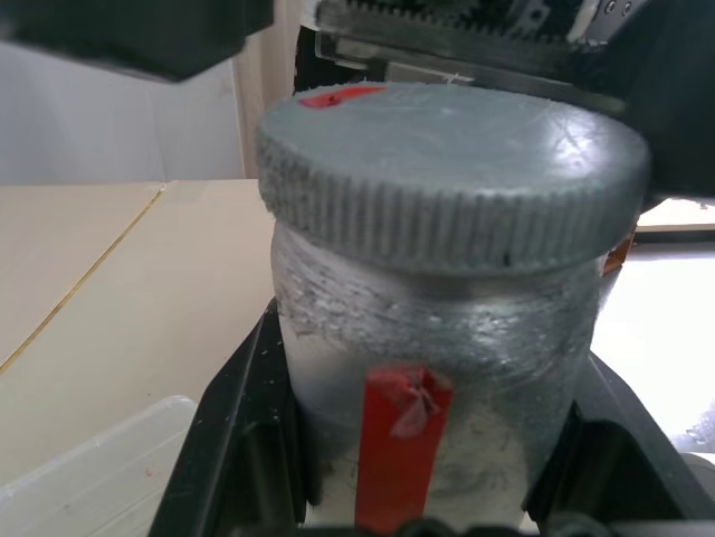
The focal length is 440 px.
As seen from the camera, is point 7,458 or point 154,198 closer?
point 7,458

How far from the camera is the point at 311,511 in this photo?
0.07 meters

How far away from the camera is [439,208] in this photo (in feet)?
0.17

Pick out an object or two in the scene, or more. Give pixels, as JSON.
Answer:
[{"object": "jar", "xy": [435, 369]}]

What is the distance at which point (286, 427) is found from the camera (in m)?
0.06

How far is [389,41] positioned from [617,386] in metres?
0.07

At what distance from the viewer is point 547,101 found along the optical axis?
2.53 inches

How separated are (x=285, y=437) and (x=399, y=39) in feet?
0.21

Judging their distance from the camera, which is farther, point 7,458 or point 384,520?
point 7,458

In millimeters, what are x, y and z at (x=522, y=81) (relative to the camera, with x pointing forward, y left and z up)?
(69, -26, 30)

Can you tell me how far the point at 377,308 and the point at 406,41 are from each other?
47 millimetres

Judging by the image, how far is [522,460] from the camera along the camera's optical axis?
0.06m

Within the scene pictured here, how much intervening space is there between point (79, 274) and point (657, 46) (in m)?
0.46

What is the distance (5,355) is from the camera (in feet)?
1.02

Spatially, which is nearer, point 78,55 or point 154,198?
point 78,55

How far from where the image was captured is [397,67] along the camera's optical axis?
3.10 inches

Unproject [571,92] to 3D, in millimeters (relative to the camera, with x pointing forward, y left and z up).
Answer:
(67, -33, 27)

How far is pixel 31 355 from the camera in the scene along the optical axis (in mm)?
311
